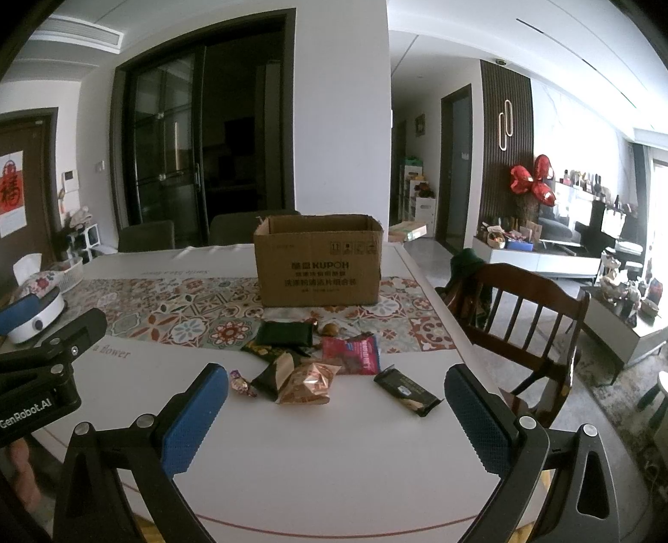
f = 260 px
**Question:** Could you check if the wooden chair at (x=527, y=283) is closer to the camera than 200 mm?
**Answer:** no

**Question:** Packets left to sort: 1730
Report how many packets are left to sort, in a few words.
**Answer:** 1730 packets

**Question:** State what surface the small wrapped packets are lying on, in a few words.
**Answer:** a white-topped table

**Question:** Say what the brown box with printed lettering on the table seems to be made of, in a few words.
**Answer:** corrugated cardboard

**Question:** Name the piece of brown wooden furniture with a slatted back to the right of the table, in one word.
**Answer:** chair

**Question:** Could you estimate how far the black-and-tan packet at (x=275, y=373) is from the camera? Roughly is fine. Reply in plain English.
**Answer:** The distance between the lens and the black-and-tan packet at (x=275, y=373) is 325 mm.

